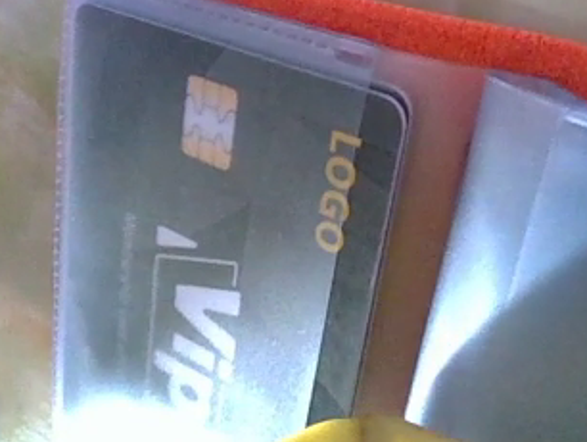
**Question:** please estimate depth for point <263, 127>
Report lengths in metres. Number only.
**Answer:** 0.097

**Question:** closest to cam between point <388, 225> and point <87, 83>?
**Answer:** point <388, 225>

**Question:** point <526, 400> further from lens than point <119, 417>
Reply YES or NO.
**Answer:** NO

**Question:** is the camera less than 0.06 meters away from point <112, 83>
Reply YES or NO.
**Answer:** NO

**Question:** Looking at this photo, what's the depth of point <549, 79> in metres? Number only.
**Answer:** 0.077

**Question:** If you measured straight from point <549, 79> to point <87, 83> with a ruler, what would you get in metres? Number only.
**Answer:** 0.070

